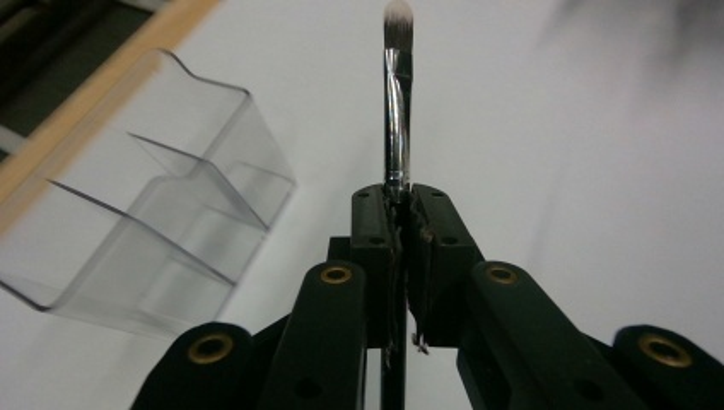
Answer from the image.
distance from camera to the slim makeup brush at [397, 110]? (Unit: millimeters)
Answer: 110 mm
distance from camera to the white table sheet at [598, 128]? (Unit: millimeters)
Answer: 252 mm
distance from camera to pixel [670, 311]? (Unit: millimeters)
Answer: 194 mm
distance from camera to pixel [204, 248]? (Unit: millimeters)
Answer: 195 mm
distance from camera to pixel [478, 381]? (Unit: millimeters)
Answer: 70 mm
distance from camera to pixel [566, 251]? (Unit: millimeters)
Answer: 216 mm
